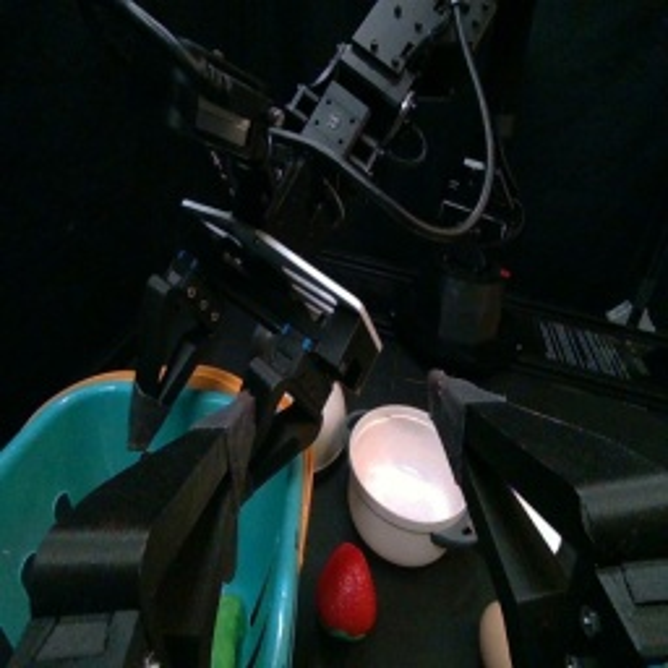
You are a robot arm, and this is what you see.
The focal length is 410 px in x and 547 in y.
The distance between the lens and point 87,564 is seven centimetres.
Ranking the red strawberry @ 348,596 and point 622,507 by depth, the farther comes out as the red strawberry @ 348,596.
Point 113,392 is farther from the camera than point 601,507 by twenty-one centimetres.
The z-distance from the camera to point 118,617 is seven centimetres.
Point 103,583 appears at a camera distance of seven centimetres.
